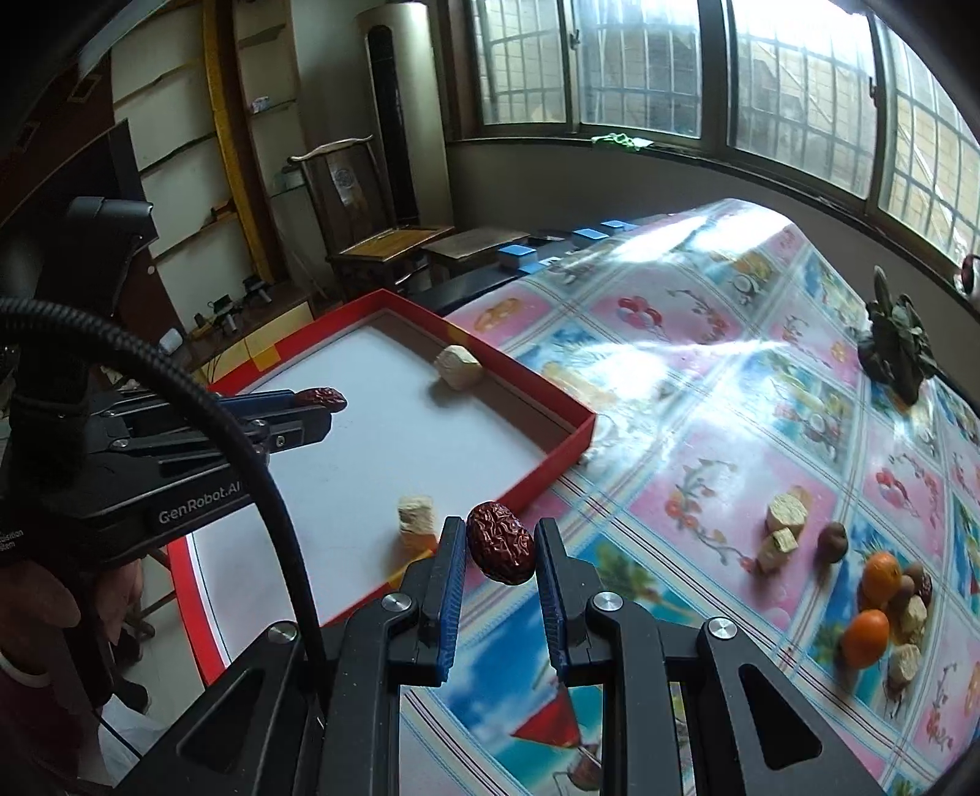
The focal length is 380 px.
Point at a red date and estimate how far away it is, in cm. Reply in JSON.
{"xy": [501, 545], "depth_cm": 11.1}
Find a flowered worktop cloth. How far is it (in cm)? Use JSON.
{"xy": [702, 330], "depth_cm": 32.0}
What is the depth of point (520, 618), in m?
0.171
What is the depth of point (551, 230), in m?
1.420
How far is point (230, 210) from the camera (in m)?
1.239
